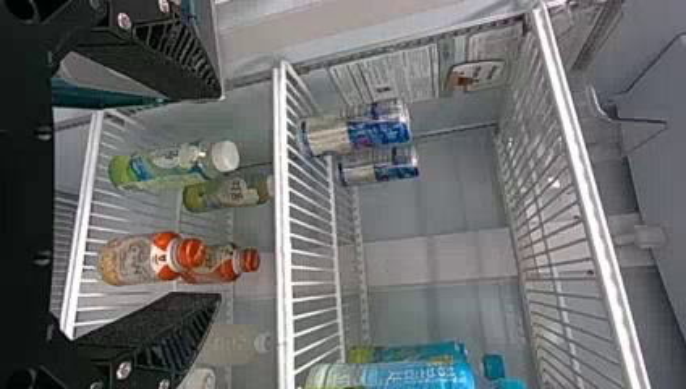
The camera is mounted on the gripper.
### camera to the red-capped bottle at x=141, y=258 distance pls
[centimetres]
The red-capped bottle at x=141, y=258 sits about 43.2 cm away.

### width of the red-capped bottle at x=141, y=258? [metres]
Approximately 0.057 m.

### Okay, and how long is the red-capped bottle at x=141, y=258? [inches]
I'd say 5.3 in.

